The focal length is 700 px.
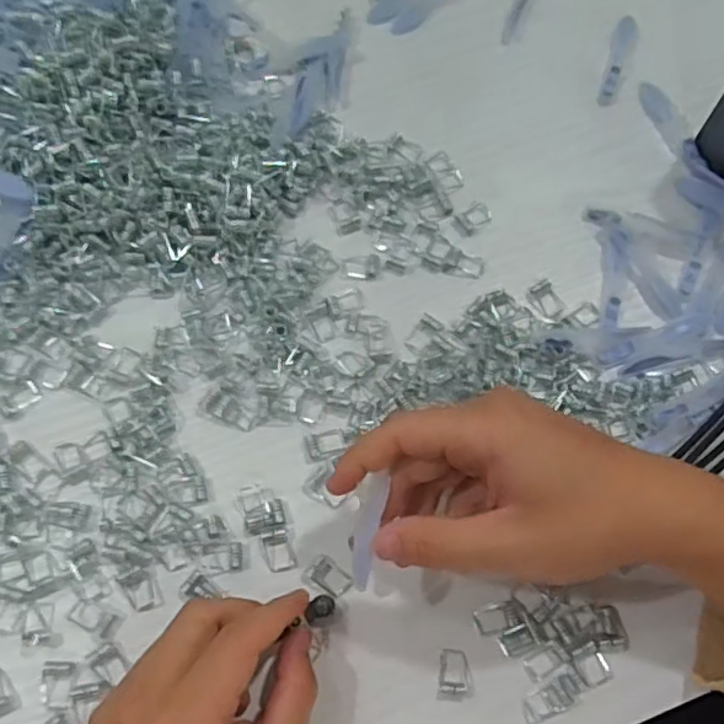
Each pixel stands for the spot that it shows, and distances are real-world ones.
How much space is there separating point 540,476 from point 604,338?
0.533 feet

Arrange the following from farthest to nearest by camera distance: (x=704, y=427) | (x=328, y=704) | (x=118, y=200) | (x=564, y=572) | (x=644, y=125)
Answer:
(x=644, y=125) → (x=118, y=200) → (x=704, y=427) → (x=328, y=704) → (x=564, y=572)

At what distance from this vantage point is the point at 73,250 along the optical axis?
0.435 metres

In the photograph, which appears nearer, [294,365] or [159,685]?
[159,685]

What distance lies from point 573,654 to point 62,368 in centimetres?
32.9

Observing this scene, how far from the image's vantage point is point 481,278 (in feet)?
1.435

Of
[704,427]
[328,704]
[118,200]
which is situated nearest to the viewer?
[328,704]

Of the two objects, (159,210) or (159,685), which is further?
(159,210)

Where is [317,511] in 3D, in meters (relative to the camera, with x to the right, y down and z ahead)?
(-0.024, 0.084, 0.383)

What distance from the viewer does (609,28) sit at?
511 millimetres

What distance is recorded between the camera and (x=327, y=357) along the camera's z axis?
41.5 centimetres

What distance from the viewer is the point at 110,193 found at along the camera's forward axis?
1.429 feet

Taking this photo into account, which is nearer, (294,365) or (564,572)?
(564,572)

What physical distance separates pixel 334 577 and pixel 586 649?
0.453 feet

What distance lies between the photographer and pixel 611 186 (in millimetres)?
469

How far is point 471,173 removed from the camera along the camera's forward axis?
1.540 ft

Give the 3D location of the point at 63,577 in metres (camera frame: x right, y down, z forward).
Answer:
(-0.159, 0.115, 0.372)

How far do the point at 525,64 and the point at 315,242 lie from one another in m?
0.205

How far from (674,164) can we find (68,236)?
0.391 metres

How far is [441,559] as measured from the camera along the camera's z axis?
0.295 m

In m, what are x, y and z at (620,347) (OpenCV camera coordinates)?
(0.155, -0.008, 0.411)

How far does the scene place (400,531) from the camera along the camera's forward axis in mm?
300

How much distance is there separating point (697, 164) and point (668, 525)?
28.3 centimetres
